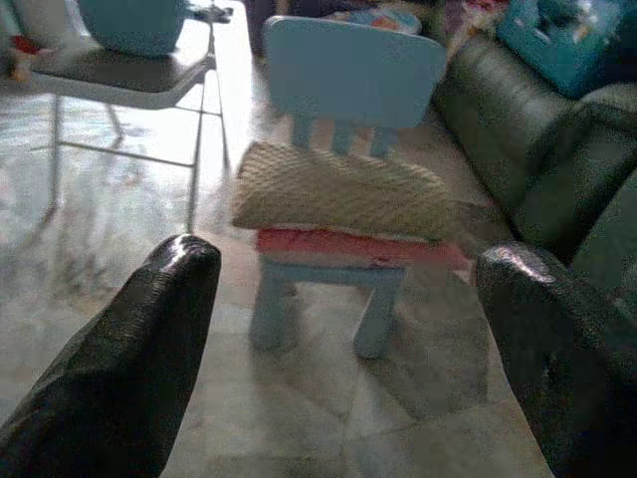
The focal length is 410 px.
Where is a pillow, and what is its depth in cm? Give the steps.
Location: (291, 186)
Endpoints: (236, 184), (451, 200)
Size in the image = sqrt((451 - 236)^2 + (200 - 184)^2) = 216 px
True size ≈ 41.1 cm
Distance from the camera = focal length * true size / size in the image = 410 * 41.1 / 216 = 78.0 cm
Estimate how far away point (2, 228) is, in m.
1.080
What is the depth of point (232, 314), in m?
1.001
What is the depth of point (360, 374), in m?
0.939
